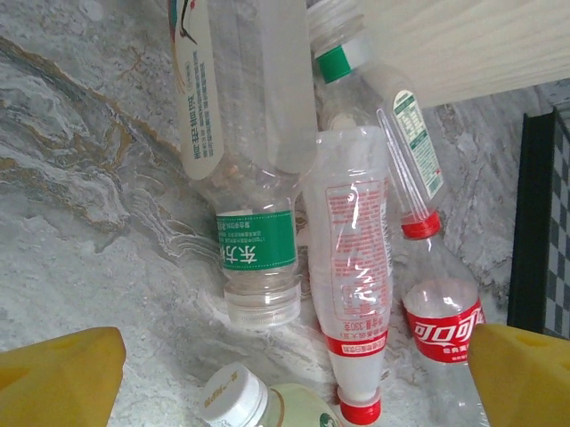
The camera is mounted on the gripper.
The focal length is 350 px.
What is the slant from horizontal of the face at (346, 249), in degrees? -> 50 deg
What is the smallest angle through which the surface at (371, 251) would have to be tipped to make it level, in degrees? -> 19 deg
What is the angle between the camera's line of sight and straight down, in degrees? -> 39 deg
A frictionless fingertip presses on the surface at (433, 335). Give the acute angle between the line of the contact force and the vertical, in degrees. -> 88 deg
